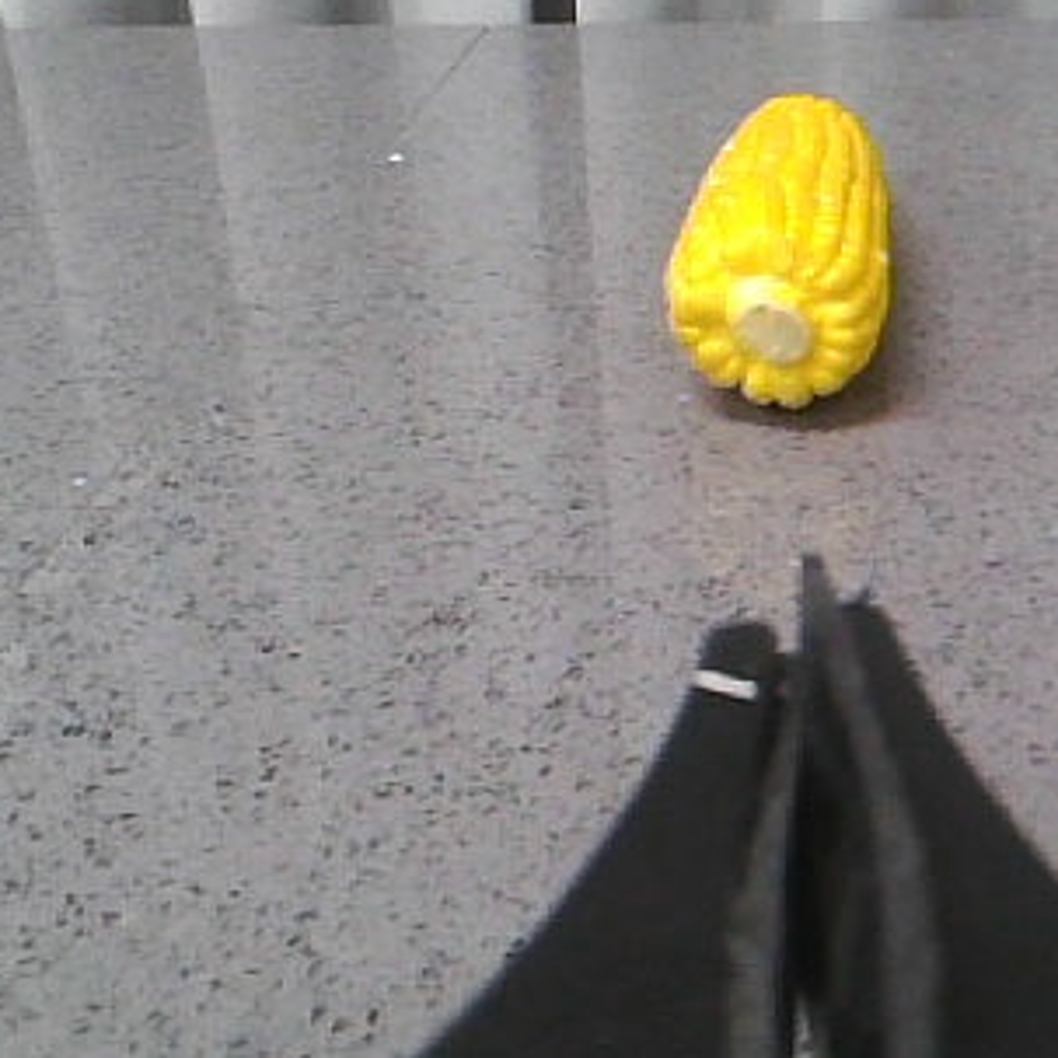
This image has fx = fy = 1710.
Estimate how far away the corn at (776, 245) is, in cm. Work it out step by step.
Physical size ≈ 5.1 cm
Opposite edges: (686, 216), (895, 285)
Size in pixels = √((895 − 686)² + (285 − 216)²) = 220 px
Distance = focal length × physical size ÷ size in pixels = 1710 × 5.1 ÷ 220 = 39.6 cm
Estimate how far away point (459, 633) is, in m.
0.314
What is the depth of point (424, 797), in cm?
27.0
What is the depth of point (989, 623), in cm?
31.4
